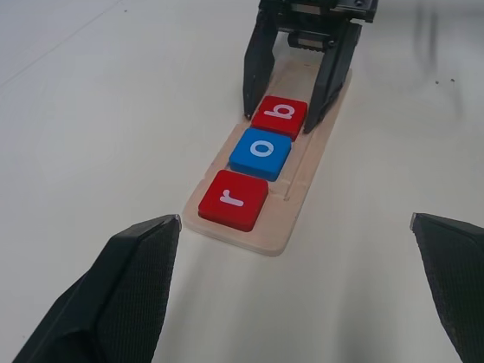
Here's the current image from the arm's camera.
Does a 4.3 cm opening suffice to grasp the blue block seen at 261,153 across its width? Yes
